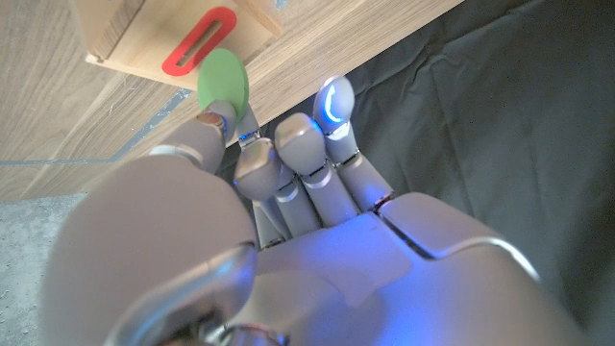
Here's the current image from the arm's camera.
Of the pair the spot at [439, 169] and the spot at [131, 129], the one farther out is the spot at [439, 169].
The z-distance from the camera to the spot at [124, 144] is 15.8 inches.
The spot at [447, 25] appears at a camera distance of 15.5 inches.
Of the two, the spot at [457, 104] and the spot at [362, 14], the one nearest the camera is the spot at [362, 14].
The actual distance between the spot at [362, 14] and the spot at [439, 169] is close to 11.8 inches.
